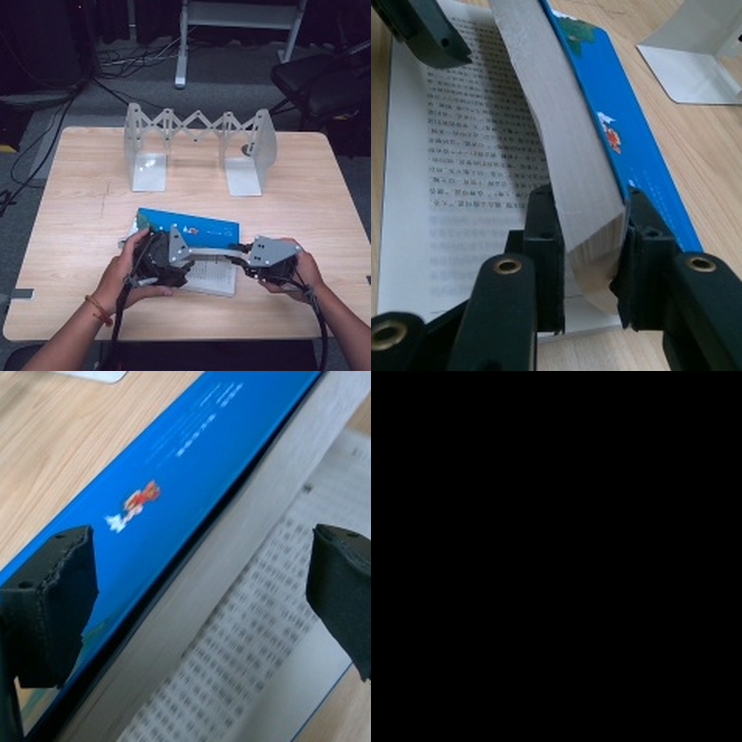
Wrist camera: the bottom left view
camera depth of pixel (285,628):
17 cm
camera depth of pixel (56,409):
30 cm
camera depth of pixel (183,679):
17 cm
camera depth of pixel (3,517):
26 cm
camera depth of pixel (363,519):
18 cm
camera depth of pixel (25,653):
7 cm
